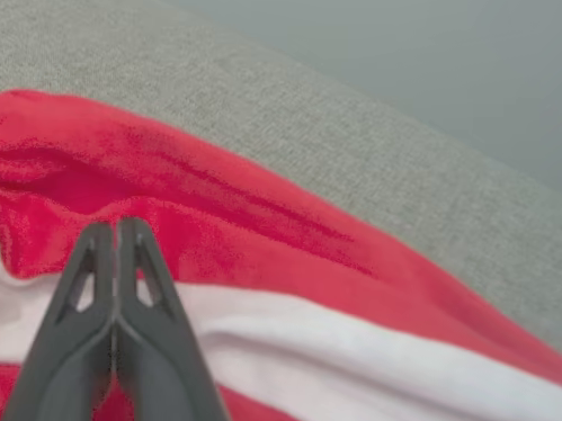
Checking point (274, 155) against point (10, 140), the farther from the camera turns out to be point (274, 155).
Comparing the garment at (18, 166) with point (246, 109), the nearer to the camera is the garment at (18, 166).
Weighing point (12, 127) against point (288, 35) for camera distance, the nearer is point (12, 127).
Point (315, 32) lies at roughly 18.3 inches from the camera.
From the viewpoint of this photo, point (311, 7) is 17.8 inches away.
A straight line from the garment at (18, 166) to point (311, 7) would be 15.1 inches long.
